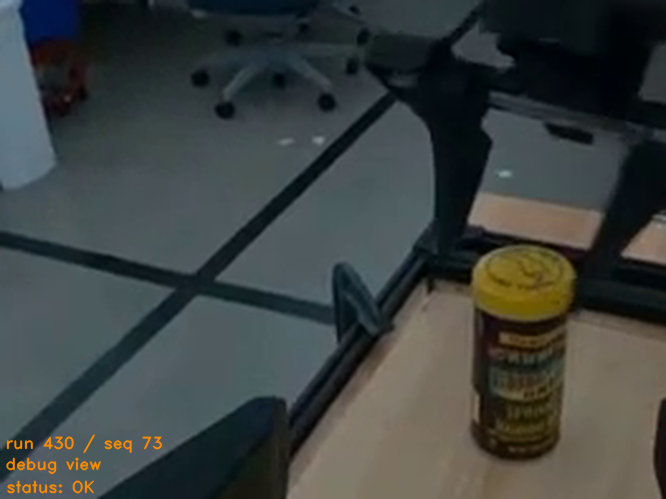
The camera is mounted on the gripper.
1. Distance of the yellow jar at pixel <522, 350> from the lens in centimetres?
39
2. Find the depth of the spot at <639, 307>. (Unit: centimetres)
74
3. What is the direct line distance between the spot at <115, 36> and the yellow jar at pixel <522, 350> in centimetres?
397
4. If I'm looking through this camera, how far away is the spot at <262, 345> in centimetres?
203
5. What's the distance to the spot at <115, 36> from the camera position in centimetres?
405
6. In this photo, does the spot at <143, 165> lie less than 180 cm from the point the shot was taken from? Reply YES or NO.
NO
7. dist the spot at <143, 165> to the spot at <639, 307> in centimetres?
240
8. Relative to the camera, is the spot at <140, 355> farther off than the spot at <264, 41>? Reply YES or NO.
NO
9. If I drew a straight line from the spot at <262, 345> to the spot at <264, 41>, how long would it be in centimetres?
191
